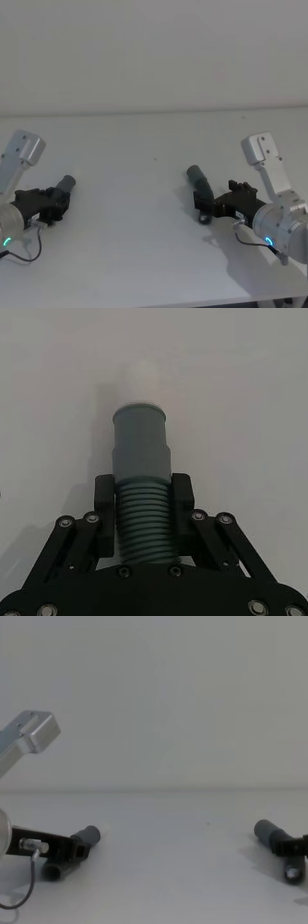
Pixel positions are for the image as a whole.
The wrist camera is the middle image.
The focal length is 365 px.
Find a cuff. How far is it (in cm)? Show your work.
Pixel: (139, 442)
Edge pixels: (114, 443), (166, 443)
Size in the image = 166 - 114 = 52 px
Actual size ~ 2.5 cm
Depth = focal length * actual size / size in the image = 365 * 2.5 / 52 = 17.5 cm
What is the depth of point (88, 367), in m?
0.246
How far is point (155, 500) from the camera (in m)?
0.162
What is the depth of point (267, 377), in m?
0.238
